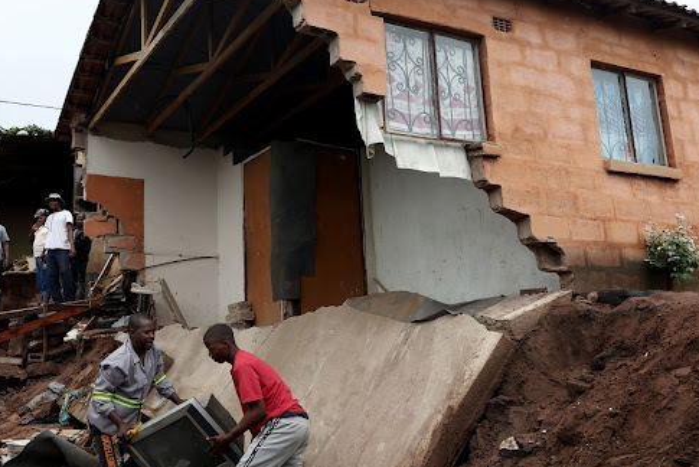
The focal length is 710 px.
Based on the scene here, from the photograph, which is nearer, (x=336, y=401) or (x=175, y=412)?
(x=175, y=412)

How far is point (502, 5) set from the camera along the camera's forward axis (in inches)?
315

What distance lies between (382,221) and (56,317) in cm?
487

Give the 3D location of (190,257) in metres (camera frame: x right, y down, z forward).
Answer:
(-2.70, 0.41, 11.98)

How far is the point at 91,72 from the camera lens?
410 inches

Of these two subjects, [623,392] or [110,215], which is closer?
[623,392]

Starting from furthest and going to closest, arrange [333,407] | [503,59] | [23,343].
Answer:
1. [23,343]
2. [503,59]
3. [333,407]

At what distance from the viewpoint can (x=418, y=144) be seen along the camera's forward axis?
7.03 metres

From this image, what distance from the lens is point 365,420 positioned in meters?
5.60

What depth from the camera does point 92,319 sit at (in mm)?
10183

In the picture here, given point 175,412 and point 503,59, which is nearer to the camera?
point 175,412

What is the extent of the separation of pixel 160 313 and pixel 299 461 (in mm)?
6715

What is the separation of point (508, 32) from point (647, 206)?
8.25 ft

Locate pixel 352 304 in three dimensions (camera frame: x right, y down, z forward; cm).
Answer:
(2, 67, 675)

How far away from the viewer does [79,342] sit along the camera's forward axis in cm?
960

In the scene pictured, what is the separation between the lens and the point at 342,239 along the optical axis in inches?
425

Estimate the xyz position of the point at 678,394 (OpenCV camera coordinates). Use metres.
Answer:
(2.07, 1.02, 4.79)

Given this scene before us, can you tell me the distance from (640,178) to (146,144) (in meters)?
7.54

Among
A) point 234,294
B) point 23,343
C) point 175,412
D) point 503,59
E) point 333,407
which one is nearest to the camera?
point 175,412

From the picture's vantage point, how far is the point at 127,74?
372 inches

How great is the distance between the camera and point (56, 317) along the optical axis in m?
9.86

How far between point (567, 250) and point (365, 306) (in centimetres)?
219

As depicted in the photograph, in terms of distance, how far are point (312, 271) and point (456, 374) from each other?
5523 mm
